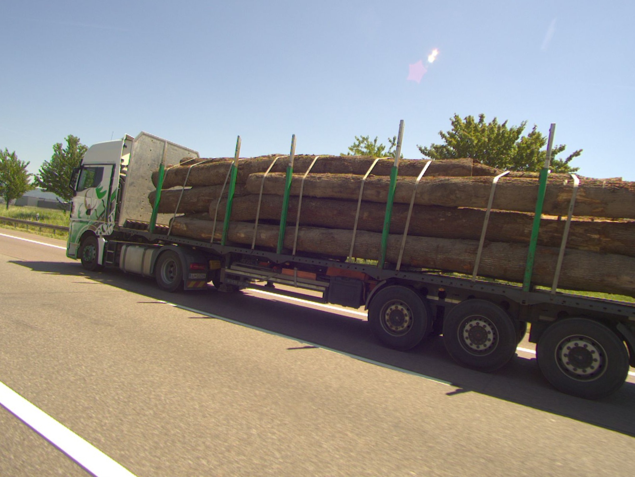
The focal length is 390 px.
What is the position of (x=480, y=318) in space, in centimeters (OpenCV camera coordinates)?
(311, 146, 736)

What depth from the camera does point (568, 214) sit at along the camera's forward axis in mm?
5740

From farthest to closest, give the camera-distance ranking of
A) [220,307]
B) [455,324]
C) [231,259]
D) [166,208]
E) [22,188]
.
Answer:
[22,188], [166,208], [231,259], [220,307], [455,324]

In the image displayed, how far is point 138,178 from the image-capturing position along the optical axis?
10.4 m

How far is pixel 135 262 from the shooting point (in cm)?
1031

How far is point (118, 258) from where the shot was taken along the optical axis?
34.6ft

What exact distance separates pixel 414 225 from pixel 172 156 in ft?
23.4

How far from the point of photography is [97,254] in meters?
11.4

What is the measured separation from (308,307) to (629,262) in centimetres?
676

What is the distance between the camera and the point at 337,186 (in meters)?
7.27

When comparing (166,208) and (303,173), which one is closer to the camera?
(303,173)

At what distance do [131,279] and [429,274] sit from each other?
8244 millimetres

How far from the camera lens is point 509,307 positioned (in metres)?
6.30

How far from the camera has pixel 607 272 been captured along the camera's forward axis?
5063 mm

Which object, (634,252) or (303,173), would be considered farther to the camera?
(303,173)

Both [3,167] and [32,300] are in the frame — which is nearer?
[32,300]

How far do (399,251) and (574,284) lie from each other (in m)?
2.55

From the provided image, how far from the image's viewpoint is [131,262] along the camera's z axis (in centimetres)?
1061

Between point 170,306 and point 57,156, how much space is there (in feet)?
114

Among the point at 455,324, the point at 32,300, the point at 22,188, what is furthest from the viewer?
the point at 22,188

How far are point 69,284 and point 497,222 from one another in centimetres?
881

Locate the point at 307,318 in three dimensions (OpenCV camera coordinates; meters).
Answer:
(-0.22, 1.64, 8.31)

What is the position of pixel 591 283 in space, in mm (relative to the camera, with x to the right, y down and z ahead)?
(3712, 580, 5208)
